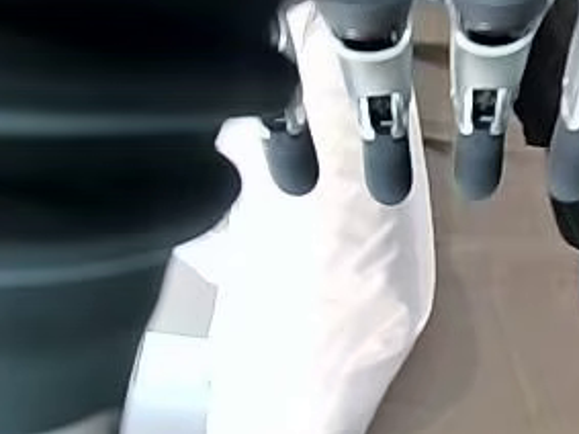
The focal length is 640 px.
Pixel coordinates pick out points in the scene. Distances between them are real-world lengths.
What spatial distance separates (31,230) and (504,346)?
0.652 m

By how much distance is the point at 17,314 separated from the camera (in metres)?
0.069

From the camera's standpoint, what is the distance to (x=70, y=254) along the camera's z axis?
0.216 feet

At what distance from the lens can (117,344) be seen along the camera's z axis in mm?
79

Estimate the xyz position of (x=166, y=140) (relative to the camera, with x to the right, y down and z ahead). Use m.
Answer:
(-0.012, -0.007, 0.068)

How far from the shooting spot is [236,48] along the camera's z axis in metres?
0.065

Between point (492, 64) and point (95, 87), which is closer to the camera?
point (95, 87)

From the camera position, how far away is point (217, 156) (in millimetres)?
74

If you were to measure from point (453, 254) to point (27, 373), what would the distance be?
703mm

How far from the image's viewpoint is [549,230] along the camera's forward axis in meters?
0.802

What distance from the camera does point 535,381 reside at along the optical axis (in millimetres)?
621

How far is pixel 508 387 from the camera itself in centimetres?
61.2

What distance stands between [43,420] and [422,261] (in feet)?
2.083

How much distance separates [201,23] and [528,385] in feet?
2.089

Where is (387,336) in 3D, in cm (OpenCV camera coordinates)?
(9.3, 11.4, 59.5)

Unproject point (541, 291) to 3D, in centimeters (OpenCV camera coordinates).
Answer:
(29.6, 8.7, 72.0)

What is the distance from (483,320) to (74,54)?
0.669 meters

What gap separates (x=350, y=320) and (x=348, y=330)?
1.3 centimetres

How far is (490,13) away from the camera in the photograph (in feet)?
0.396
